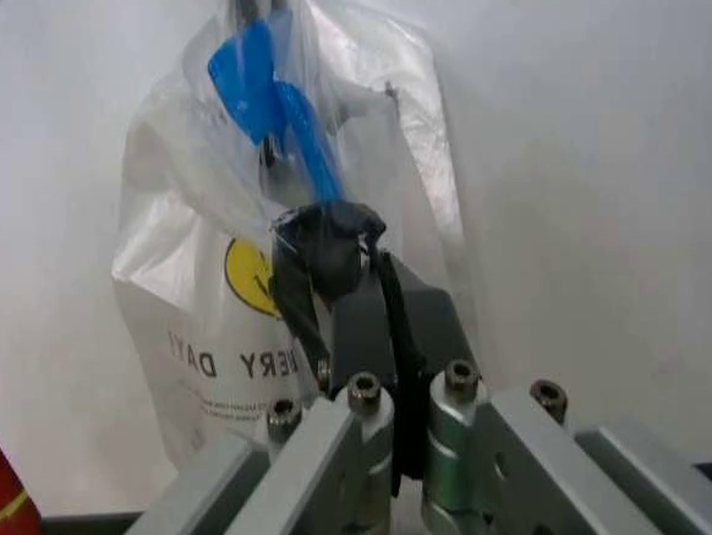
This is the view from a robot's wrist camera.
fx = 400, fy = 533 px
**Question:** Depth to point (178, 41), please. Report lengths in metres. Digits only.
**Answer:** 0.437

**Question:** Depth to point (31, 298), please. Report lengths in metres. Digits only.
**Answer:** 0.606

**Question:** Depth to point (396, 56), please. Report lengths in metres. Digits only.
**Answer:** 0.380

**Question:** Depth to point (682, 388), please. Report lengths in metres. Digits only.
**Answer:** 0.449

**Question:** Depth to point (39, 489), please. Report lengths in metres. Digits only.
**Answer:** 0.774

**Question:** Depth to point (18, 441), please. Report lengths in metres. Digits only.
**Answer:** 0.737

